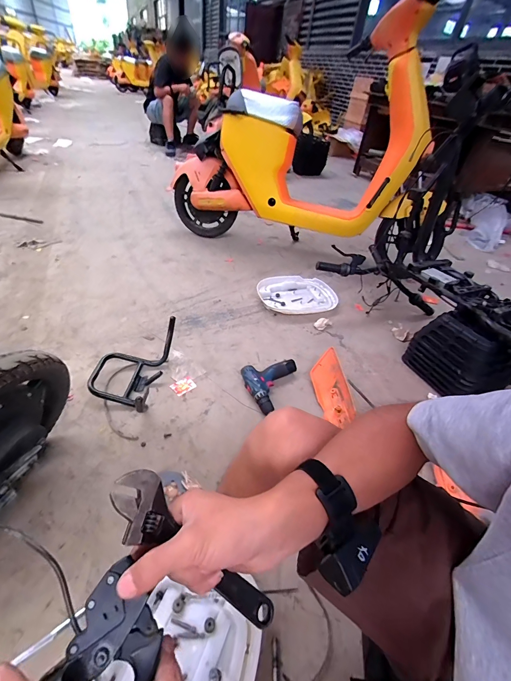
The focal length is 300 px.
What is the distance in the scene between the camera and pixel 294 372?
104.8 centimetres

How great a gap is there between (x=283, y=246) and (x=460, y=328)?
3.661 feet

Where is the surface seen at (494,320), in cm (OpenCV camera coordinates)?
(72.6, -6.0, 91.9)

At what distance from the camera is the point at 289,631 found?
560 mm

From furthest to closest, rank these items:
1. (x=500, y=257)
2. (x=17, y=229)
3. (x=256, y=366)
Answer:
1. (x=500, y=257)
2. (x=17, y=229)
3. (x=256, y=366)

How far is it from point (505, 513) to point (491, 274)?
206.5 cm

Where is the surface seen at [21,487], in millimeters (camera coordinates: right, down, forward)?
(-534, 335, 690)

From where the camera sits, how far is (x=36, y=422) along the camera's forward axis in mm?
619

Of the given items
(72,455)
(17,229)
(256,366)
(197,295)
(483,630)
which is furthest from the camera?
(17,229)

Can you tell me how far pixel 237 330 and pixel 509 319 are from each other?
888 millimetres

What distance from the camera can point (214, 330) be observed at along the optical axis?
1179 millimetres

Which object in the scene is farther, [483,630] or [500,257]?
[500,257]

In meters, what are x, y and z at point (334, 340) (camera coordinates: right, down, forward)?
(0.314, 0.001, 1.199)

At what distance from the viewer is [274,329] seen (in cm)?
120.2

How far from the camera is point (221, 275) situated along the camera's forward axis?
4.829ft

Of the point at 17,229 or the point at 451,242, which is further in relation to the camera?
the point at 451,242

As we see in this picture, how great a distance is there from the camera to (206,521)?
249 mm

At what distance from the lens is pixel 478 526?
13.99 inches

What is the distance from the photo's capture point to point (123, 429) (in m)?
0.83

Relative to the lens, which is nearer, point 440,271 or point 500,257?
point 440,271

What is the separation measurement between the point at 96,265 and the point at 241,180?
81.0cm

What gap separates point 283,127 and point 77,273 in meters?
1.14

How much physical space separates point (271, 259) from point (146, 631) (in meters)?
1.61
